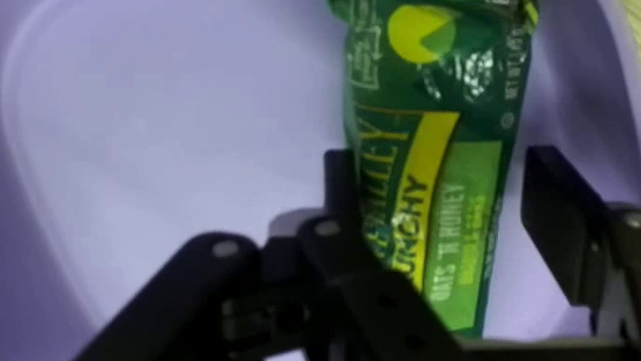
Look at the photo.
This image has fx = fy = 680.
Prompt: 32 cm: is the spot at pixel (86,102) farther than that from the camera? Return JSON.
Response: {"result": false}

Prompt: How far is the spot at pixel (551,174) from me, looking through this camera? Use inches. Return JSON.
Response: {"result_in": 5.9}

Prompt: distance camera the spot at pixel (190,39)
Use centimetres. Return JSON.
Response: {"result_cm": 17.9}

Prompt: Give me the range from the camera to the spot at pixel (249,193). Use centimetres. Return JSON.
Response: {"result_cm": 19.9}

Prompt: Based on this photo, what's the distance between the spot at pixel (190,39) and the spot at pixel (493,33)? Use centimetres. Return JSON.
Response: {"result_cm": 8.1}

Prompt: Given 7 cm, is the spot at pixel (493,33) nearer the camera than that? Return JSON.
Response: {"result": false}

